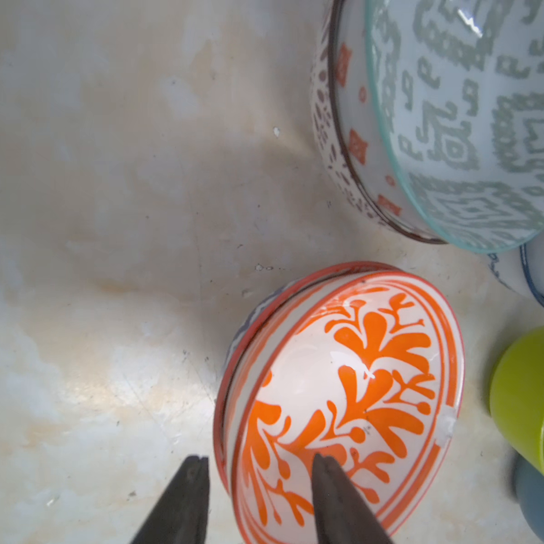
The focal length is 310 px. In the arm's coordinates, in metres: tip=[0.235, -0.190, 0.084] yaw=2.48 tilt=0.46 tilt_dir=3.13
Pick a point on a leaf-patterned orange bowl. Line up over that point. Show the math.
Leaf-patterned orange bowl: at (354, 364)
Going straight down, the gripper lands at: (243, 450)
Error right in the image ≈ 0.077 m
Error up in the image ≈ -0.002 m
Image right, in the arm's axes = (cos(yaw), sin(yaw)) = (cos(2.48), sin(2.48)) = (-0.789, 0.614)
Image up, in the arm's axes = (-sin(yaw), cos(yaw)) = (-0.614, -0.789)
Move = error right × image right + error up × image up = 0.077 × (-0.789, 0.614) + (-0.002) × (-0.614, -0.789) = (-0.060, 0.049) m
Goal = tip + move = (0.235, -0.190) + (-0.060, 0.049) = (0.175, -0.141) m
Length of the move = √((-0.060)² + 0.049²) = 0.077 m
Lined up before the move (within 0.02 m)? 0.077 ≥ 0.02, so no
